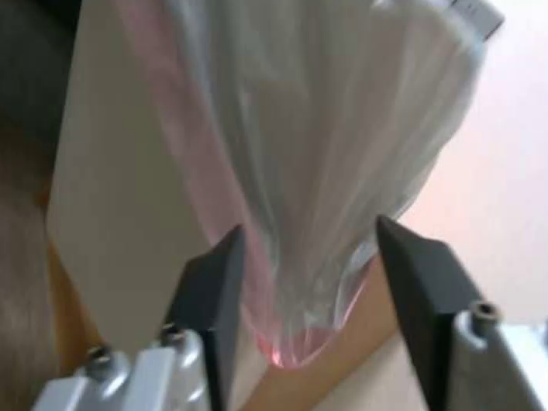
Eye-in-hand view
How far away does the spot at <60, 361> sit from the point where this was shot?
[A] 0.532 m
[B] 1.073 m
A
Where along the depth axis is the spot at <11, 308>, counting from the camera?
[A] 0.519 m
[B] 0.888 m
A
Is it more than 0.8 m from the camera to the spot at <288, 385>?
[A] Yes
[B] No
B
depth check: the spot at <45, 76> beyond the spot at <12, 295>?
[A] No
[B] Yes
B
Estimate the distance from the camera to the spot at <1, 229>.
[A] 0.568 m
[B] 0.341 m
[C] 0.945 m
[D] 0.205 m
A
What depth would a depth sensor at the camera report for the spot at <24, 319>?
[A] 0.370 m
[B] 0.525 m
B
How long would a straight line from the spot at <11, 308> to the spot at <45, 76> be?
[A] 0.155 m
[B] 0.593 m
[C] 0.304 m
C
